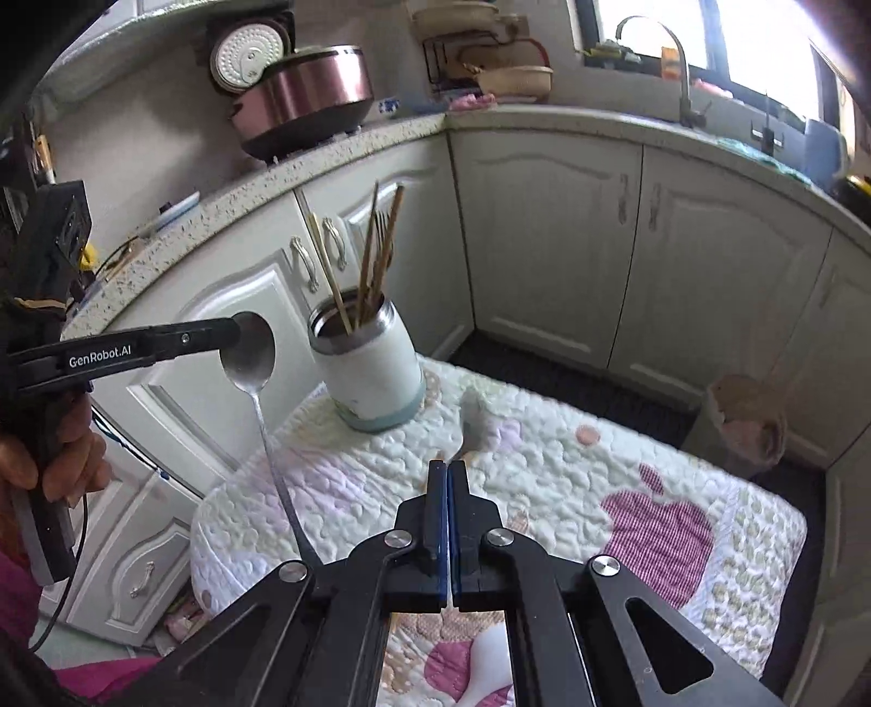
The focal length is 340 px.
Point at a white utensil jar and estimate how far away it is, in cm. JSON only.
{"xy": [370, 366], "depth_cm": 30.0}
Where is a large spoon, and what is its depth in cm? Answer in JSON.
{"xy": [249, 361], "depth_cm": 18.8}
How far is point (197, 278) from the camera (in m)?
0.36
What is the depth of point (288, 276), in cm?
49.6
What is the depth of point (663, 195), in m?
0.48
